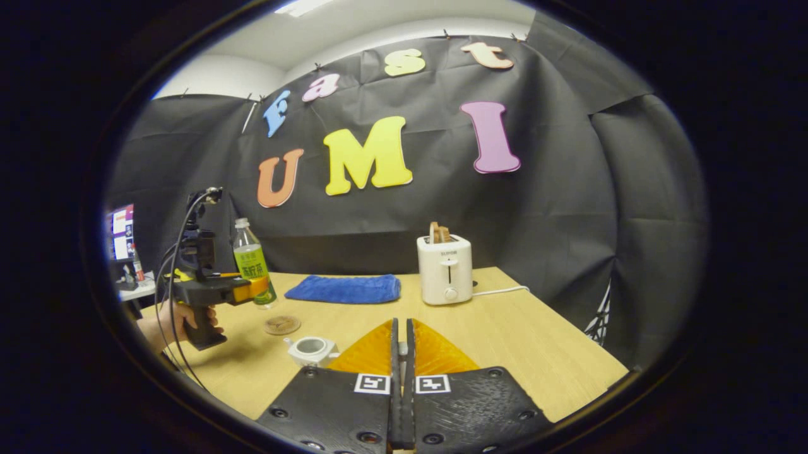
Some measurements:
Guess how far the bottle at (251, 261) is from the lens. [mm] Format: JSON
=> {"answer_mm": 262}
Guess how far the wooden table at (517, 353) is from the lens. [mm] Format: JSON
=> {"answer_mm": 223}
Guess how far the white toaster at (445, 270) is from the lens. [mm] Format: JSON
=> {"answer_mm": 441}
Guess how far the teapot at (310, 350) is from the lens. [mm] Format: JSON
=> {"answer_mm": 214}
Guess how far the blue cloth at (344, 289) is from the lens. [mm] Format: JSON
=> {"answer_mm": 565}
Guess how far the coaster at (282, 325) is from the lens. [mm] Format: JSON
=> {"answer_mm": 344}
